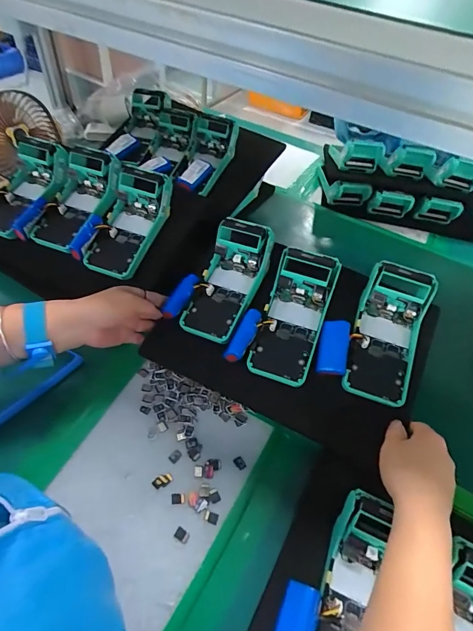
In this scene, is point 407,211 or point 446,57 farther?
point 407,211

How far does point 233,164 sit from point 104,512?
0.623m

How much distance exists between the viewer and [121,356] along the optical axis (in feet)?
1.771

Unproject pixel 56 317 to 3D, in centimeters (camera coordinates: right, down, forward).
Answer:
(-20.2, 0.3, 40.8)

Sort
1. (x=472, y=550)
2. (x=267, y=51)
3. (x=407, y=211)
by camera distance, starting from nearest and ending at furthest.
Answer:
(x=267, y=51), (x=472, y=550), (x=407, y=211)

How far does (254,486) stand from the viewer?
429 mm

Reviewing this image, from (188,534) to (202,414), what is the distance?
13.6 centimetres

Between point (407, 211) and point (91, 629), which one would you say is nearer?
point (91, 629)

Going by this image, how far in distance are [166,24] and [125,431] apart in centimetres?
41.4

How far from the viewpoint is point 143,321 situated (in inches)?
20.09

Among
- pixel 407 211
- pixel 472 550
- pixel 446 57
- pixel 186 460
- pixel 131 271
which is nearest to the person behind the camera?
pixel 446 57

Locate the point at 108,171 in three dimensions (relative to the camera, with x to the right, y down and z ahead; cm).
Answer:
(-20.2, -22.7, 57.4)

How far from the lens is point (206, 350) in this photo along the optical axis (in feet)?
1.541

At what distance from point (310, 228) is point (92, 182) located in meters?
0.431

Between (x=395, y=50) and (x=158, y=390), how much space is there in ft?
1.407

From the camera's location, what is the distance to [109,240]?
553 mm

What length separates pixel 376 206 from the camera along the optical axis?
2.550 feet

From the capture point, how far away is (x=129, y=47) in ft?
0.969

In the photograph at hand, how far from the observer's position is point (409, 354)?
456 millimetres

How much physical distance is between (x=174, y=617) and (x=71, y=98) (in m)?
1.160

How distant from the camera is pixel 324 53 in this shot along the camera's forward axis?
0.236 meters

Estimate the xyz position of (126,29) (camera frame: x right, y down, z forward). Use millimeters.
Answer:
(-87, -225, 287)
